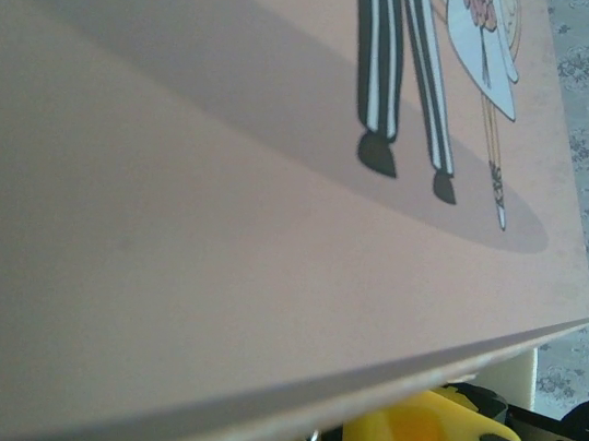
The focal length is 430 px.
- the spot at (574, 395) farther than the spot at (414, 425) by: 53.0 centimeters
- camera range to the spot at (508, 420): 16.8 centimeters
- the spot at (588, 333) distance from viewpoint: 59.0 centimeters
- camera-to-spot at (578, 188) distance: 59.5 centimeters
